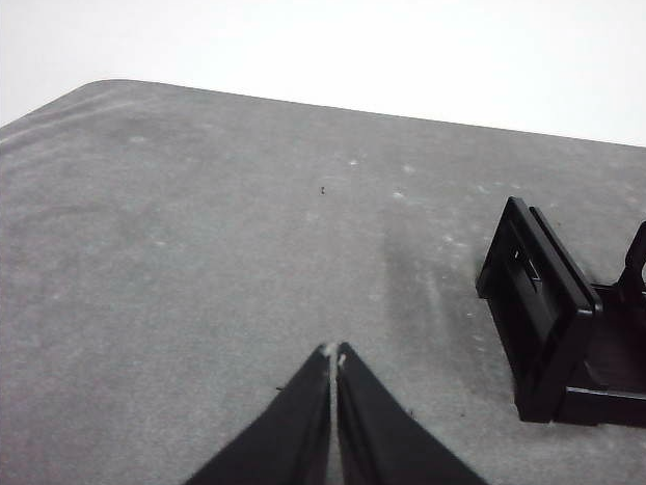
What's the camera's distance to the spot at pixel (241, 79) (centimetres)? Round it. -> Somewhere near 70 cm.
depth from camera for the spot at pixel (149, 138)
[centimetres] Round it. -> Its depth is about 54 cm.
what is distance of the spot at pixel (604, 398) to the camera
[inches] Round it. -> Maybe 10 in.
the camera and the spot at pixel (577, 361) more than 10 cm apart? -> Yes.
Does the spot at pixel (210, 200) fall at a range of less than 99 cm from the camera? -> Yes.
